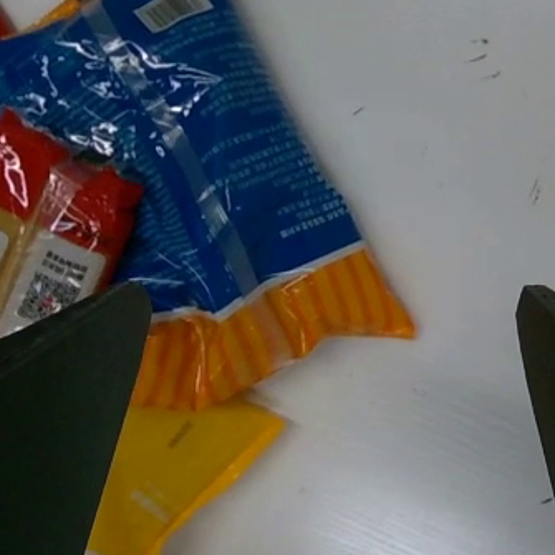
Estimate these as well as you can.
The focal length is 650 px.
(1) If the wrist turned the camera away from the red spaghetti pack at [33, 236], would it be turning left or right?
Solution: right
(2) Turning the image 90 degrees clockwise, in which half would the yellow bag at [178, 459] land, bottom or top?
Solution: top
